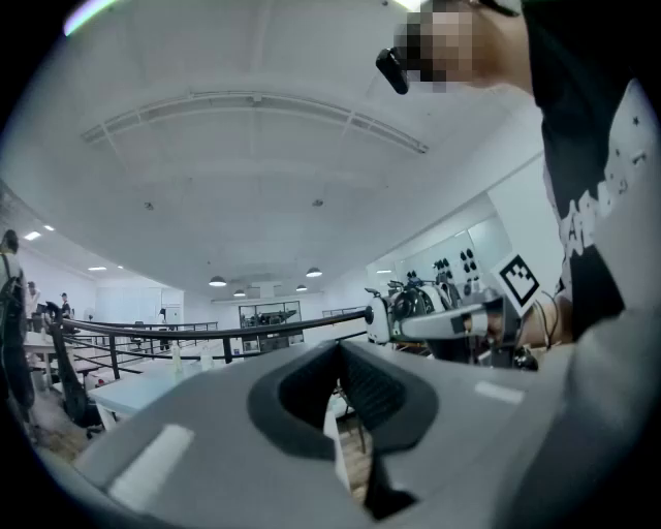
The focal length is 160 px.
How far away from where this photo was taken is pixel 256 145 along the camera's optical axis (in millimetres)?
1967

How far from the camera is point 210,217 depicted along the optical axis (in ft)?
10.546

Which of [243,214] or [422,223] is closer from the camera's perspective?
[422,223]

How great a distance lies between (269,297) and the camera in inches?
251.64

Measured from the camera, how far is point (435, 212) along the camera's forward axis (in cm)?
248.0

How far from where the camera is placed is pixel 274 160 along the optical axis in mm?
2327

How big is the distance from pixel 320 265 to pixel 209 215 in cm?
472.9

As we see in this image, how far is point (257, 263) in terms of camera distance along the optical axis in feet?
20.141

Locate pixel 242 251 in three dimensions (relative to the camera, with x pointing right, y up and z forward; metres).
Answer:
(-3.274, 0.457, 5.097)

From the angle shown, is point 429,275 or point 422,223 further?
point 429,275

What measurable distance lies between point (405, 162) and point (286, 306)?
21.817ft

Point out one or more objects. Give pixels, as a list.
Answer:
- table [129,393]

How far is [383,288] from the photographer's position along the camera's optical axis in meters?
5.073

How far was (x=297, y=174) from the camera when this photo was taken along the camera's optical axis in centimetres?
272.1

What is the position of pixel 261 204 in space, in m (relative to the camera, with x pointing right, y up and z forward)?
(-1.663, 1.394, 3.283)

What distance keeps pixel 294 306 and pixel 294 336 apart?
259.8cm

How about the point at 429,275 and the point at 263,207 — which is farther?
the point at 429,275

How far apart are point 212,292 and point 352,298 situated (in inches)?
246.55
